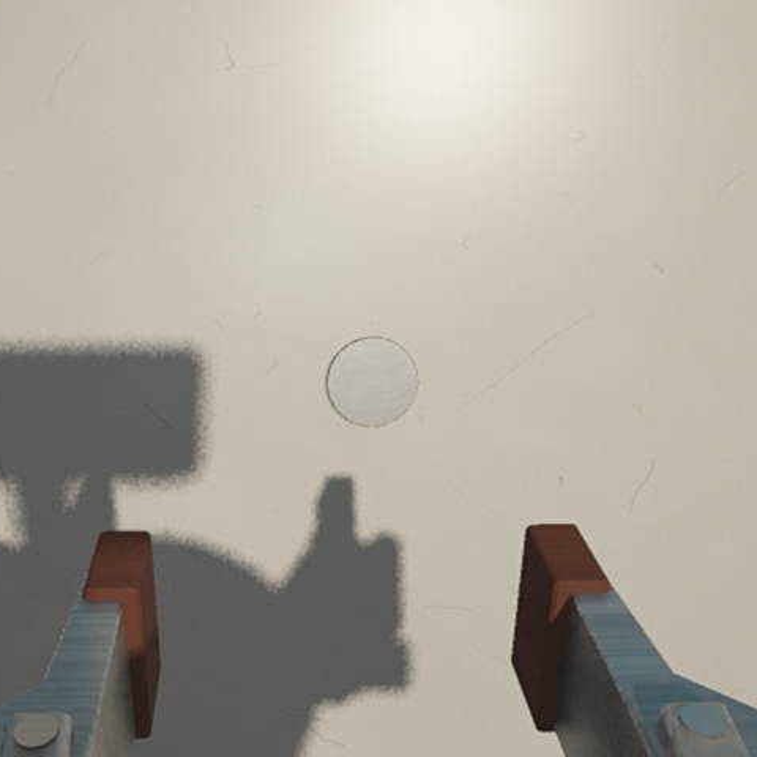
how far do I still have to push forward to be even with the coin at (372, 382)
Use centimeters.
10.9 cm or so.
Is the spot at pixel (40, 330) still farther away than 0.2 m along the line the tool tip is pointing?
No
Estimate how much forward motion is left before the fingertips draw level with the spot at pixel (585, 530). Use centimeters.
I'd say 10.1 cm.
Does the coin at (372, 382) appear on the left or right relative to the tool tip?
Going by the photo, right.
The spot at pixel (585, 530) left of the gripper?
No
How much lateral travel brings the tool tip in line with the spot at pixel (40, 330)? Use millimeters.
Maybe 69 mm to the left.
